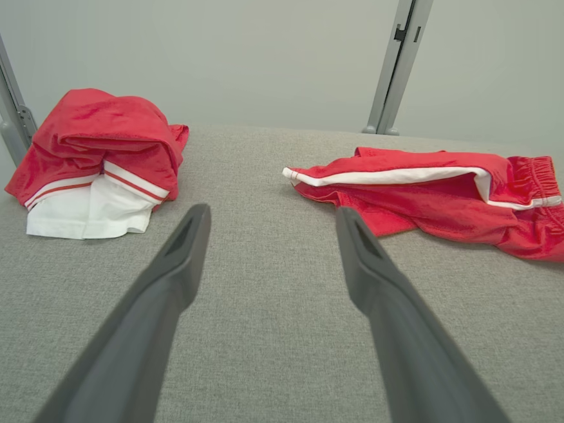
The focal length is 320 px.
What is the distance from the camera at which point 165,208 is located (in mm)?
329

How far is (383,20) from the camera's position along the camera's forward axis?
74.5 centimetres

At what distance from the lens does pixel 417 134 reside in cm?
92.3

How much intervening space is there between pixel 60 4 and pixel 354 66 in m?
0.731

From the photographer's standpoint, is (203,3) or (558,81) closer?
(203,3)

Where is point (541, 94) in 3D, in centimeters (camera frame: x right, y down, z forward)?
(70.2, -31.7, 85.5)

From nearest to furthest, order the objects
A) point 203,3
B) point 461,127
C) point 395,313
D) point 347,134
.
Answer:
point 395,313 → point 347,134 → point 203,3 → point 461,127

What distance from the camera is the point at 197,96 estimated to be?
83.5 cm

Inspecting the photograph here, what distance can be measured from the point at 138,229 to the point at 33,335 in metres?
0.117

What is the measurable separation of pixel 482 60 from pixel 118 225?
3.040ft

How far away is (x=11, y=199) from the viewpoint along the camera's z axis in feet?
1.094

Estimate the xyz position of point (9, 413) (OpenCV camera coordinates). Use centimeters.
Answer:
(-17.3, 12.9, 18.5)

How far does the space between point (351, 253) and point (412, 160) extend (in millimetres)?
259

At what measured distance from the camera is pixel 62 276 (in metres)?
0.259

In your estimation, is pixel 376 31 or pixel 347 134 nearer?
pixel 347 134

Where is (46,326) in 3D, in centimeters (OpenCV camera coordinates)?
(-17.9, 8.8, 22.7)

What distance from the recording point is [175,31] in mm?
733

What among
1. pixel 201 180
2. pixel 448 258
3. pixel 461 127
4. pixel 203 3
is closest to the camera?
pixel 448 258

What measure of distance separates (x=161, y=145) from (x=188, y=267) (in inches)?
9.50

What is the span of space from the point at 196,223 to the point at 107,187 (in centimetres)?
25.6

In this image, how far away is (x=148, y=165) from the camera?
11.73 inches

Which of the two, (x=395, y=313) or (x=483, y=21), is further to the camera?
(x=483, y=21)

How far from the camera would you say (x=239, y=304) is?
10.12 inches
